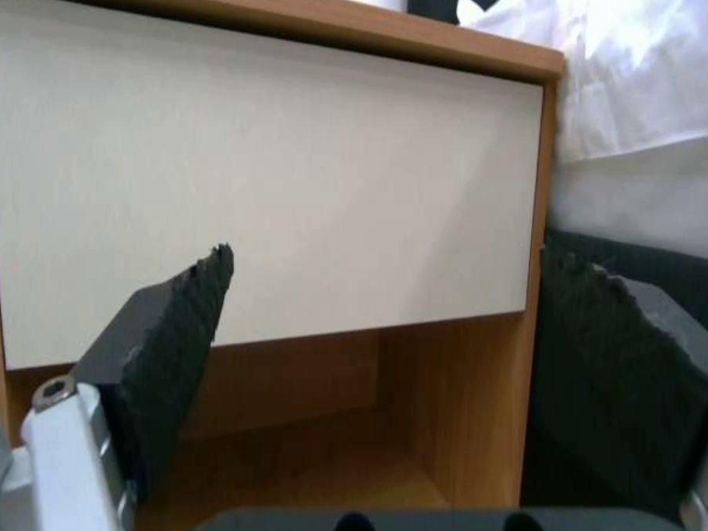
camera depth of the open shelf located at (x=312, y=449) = 57.2 centimetres
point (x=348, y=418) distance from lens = 64.0 centimetres
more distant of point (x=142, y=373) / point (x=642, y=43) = point (x=642, y=43)
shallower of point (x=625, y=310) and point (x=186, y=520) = point (x=625, y=310)
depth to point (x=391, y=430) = 61.5 centimetres
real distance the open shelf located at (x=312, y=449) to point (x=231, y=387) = 14.2 centimetres
